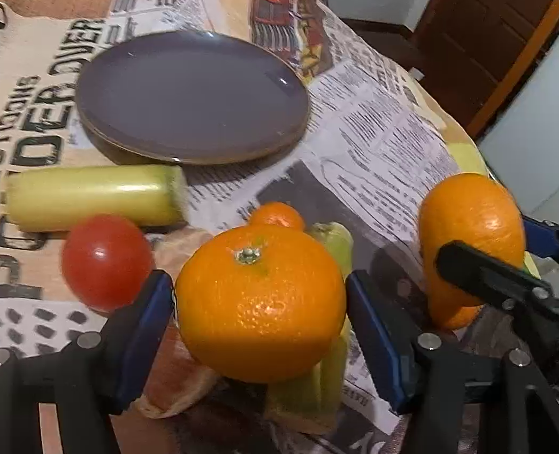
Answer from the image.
Q1. camera to the red tomato at (106, 261) distance pls
A1. Approx. 132 millimeters.

Q2. Compared with the purple plate at (192, 103), is the peeled pale-orange fruit at (276, 215) closer to the camera?
A2. Yes.

Q3. What's the length of the vector from the red tomato at (106, 261) to the peeled pale-orange fruit at (276, 215)?
A3. Approx. 95 millimeters.

Q4. depth of the spot at pixel (181, 187)
A4. Approx. 176 millimeters.

Q5. How far off is the spot at pixel (40, 330) from whoever took this picture?
A5. Approx. 131 millimeters.

Q6. Please verify whether the lens is less than 62 millimeters from the spot at pixel (338, 402).
A6. No.

